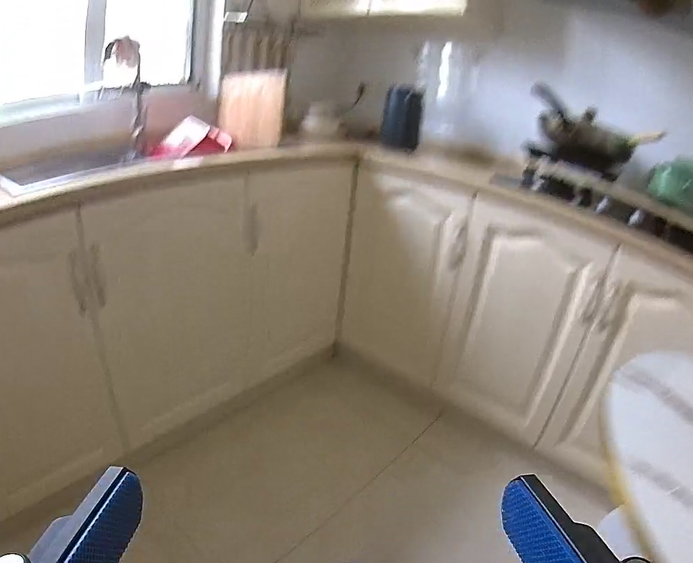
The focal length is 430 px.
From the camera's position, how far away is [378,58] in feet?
6.42

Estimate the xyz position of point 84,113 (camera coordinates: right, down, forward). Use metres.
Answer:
(-0.801, -0.573, 1.197)

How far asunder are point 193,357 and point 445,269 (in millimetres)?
802

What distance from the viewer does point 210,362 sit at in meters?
1.23

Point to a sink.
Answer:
[68, 166]

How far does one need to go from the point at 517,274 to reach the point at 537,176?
1.009 ft

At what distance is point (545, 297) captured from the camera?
1.22 metres

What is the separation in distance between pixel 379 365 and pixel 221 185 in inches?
36.01

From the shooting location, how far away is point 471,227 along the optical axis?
132.0cm

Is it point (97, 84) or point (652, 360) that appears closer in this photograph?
point (652, 360)

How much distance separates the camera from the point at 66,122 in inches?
45.70

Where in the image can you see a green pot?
(691, 191)

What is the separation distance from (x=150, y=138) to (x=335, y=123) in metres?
0.73

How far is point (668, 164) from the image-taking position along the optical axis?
3.226 ft

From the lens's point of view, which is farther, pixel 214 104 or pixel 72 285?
pixel 214 104

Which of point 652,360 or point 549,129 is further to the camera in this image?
point 549,129

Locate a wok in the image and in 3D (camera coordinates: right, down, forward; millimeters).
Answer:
[590,142], at (725, -441, 1170)

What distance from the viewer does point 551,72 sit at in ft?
4.96

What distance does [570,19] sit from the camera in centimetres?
139.2

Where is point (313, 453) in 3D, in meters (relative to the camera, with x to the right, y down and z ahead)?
(-0.089, 0.482, 1.209)
